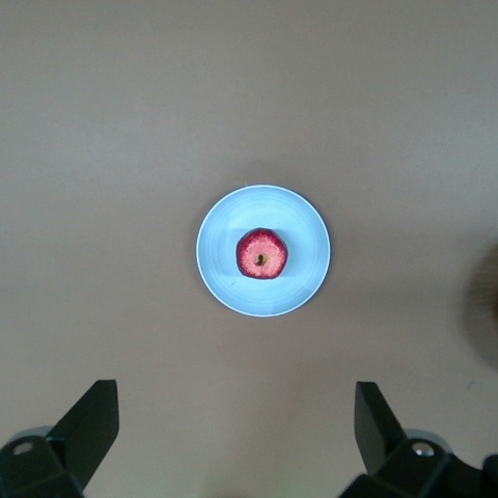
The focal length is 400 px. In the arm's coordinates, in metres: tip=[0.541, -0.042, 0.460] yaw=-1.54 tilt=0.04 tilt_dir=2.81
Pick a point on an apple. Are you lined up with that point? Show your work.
Apple: pixel (261, 251)
Going straight down, the gripper lands at: (258, 263)
Offset right in the image ≈ 0.006 m
Offset up in the image ≈ 0.017 m
Image right, in the arm's axes = (cos(yaw), sin(yaw)) = (cos(-1.54), sin(-1.54)) = (0.031, -1.000)
Image up, in the arm's axes = (-sin(yaw), cos(yaw)) = (1.000, 0.031)
Move = offset right × image right + offset up × image up = 0.006 × (0.031, -1.000) + 0.017 × (1.000, 0.031) = (0.017, -0.005) m
New position = tip + move = (0.541, -0.042) + (0.017, -0.005) = (0.558, -0.047) m
Length of the move = √(0.017² + (-0.005)²) = 0.018 m
Lined up (within 0.02 m)? 0.018 < 0.02, so yes
